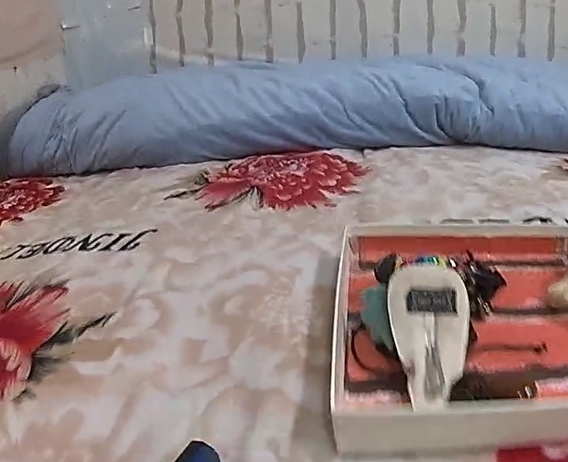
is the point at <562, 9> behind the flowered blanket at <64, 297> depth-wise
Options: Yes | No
Yes
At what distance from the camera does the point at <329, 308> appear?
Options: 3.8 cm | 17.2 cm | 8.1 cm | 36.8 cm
36.8 cm
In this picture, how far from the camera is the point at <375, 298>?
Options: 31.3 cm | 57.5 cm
31.3 cm
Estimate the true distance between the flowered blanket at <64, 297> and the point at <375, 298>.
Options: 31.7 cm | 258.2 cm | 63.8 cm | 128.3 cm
31.7 cm
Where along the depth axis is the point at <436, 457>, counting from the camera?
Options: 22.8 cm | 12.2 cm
22.8 cm
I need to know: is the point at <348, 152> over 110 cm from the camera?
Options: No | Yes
No
